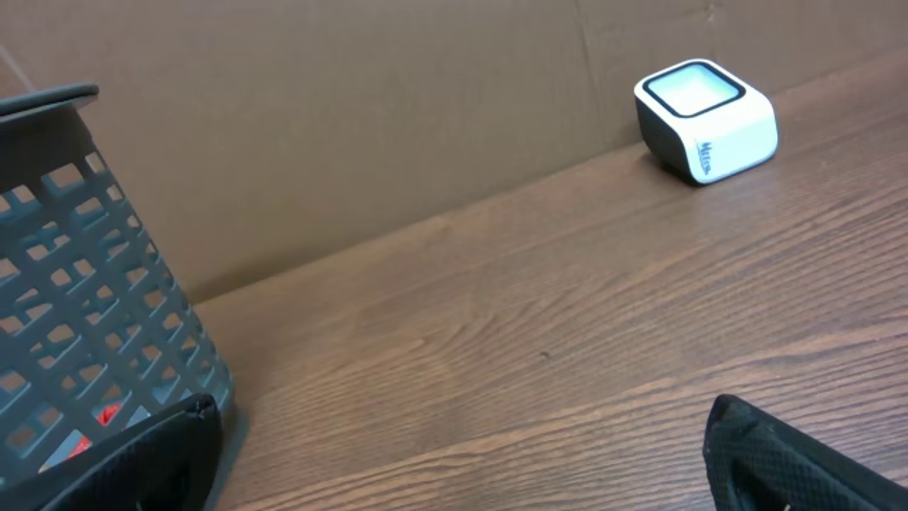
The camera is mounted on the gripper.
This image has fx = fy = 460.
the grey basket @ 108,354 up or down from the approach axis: down
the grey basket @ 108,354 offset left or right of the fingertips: 20.4 cm to the left
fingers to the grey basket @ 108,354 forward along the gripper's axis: 14.4 cm
